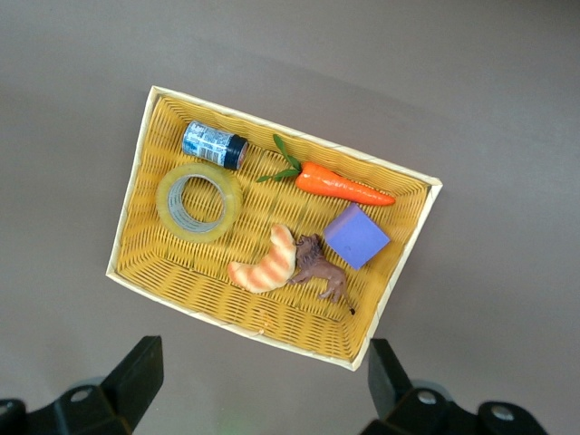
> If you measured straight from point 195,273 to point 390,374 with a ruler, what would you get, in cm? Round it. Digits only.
47
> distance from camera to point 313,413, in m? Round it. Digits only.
0.59
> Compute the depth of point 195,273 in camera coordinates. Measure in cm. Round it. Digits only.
55
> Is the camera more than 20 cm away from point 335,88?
yes
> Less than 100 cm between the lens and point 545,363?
yes
